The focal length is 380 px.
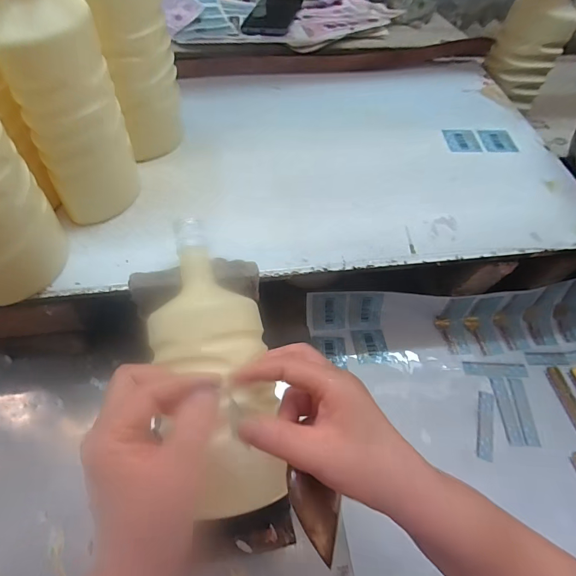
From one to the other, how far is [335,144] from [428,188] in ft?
0.42

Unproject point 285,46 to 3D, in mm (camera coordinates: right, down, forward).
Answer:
(-9, -354, 605)

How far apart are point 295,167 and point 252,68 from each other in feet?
0.63

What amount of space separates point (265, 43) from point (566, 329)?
591 millimetres

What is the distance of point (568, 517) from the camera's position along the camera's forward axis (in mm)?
417

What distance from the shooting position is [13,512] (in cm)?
33.9

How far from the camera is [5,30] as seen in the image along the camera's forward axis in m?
0.27

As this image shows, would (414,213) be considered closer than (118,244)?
No

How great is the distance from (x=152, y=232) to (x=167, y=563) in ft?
1.02

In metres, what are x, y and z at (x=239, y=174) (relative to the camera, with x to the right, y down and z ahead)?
(-0.062, -0.135, 0.473)

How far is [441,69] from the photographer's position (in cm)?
65.6

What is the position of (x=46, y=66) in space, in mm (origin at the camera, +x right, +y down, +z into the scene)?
(-190, -171, 297)

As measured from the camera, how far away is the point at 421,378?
18.80 inches

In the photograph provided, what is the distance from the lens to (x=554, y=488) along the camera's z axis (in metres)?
0.43

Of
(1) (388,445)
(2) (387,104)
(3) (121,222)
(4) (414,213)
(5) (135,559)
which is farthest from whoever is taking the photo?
(2) (387,104)

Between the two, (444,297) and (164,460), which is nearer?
(164,460)

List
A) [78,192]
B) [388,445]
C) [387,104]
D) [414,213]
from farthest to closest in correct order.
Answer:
[387,104] > [414,213] > [78,192] > [388,445]

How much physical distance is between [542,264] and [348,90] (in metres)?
0.35

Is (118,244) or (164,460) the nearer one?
(164,460)

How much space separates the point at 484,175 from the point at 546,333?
229 mm

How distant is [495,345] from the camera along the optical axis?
0.53 meters

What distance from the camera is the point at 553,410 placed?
1.584 feet

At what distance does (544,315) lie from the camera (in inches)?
21.67
